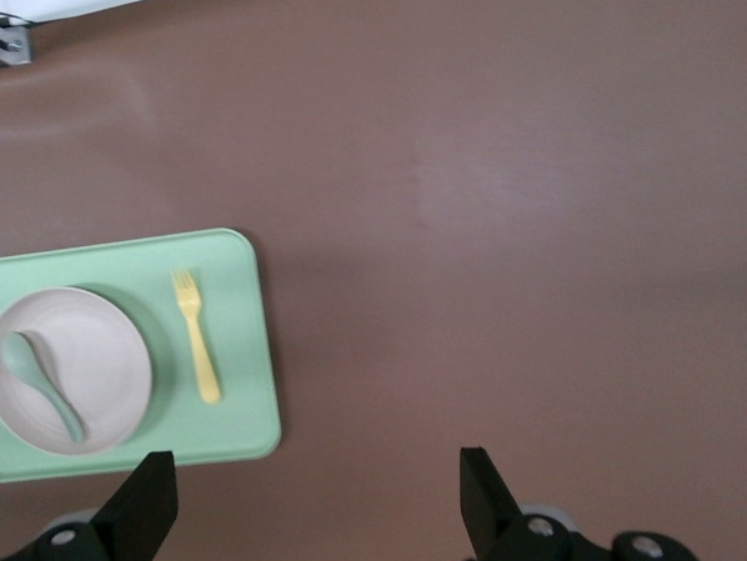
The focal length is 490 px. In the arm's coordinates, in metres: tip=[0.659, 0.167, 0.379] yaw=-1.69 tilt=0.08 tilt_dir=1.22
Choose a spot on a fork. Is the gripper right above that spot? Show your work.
Fork: at (187, 292)
Where the gripper would land: (362, 298)
Error right in the image ~ -0.198 m
Error up in the image ~ 0.007 m
Image right, in the arm's axes = (cos(yaw), sin(yaw)) = (cos(-1.69), sin(-1.69)) = (-0.119, -0.993)
Image up, in the arm's axes = (-sin(yaw), cos(yaw)) = (0.993, -0.119)
Move = error right * image right + error up * image up = -0.198 * (-0.119, -0.993) + 0.007 * (0.993, -0.119) = (0.031, 0.196) m
Goal = tip + move = (0.659, 0.167) + (0.031, 0.196) = (0.690, 0.363) m
Distance to move = sqrt(0.031**2 + 0.196**2) = 0.198 m
Lined up (within 0.02 m)? 0.198 >= 0.02, so no
